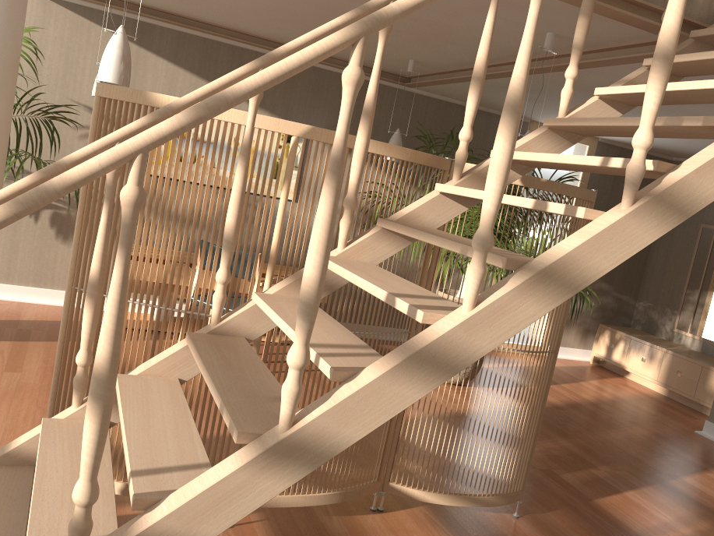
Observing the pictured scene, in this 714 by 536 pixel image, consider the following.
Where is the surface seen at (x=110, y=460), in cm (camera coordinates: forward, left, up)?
(208, 75, -58)

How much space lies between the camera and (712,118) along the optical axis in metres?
2.04

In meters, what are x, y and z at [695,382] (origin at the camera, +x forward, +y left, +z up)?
(6.42, -3.13, -1.06)

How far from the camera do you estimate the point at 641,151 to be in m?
1.84

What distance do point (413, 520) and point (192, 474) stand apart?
1.73m

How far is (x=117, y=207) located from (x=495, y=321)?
1.54m

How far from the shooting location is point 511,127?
1.67 m

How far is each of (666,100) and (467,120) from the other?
2.49 ft

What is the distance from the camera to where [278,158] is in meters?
6.08

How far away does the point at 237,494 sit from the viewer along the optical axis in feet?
5.18

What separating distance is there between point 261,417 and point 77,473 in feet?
2.08

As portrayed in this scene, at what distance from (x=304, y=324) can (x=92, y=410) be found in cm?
48

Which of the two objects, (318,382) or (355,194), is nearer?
(355,194)

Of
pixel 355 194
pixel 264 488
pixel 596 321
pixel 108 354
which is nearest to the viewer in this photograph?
pixel 108 354

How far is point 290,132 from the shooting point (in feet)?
8.45

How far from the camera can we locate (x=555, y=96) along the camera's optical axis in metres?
5.36

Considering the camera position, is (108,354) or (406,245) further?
(406,245)

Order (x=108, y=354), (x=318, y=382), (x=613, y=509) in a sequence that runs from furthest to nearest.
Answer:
1. (x=613, y=509)
2. (x=318, y=382)
3. (x=108, y=354)

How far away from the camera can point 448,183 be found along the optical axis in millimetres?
2729

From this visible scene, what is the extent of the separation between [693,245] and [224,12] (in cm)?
533

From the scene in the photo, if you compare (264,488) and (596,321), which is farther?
(596,321)

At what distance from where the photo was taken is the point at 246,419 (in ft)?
5.62

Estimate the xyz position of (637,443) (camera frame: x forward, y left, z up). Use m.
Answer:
(5.07, -2.05, -1.28)
